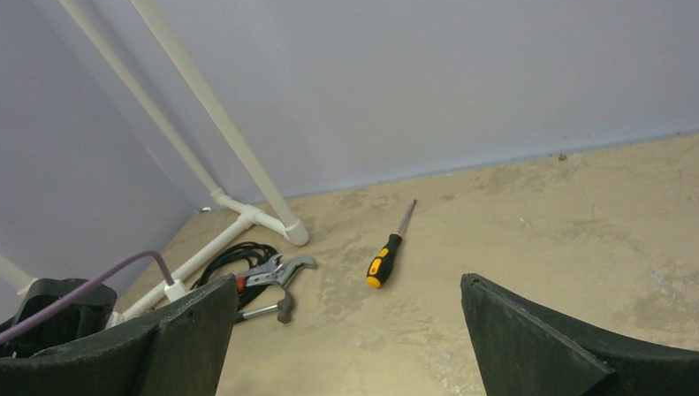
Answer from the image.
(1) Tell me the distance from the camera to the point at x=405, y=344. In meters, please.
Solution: 0.455 meters
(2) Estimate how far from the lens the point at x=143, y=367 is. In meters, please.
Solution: 0.079 meters
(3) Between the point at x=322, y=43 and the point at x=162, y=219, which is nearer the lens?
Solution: the point at x=322, y=43
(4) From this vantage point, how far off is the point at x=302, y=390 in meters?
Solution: 0.464 meters
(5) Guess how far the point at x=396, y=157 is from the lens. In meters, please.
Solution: 0.753 meters
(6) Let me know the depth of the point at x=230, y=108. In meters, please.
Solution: 0.806 meters
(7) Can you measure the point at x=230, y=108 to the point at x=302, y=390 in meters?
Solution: 0.575 meters
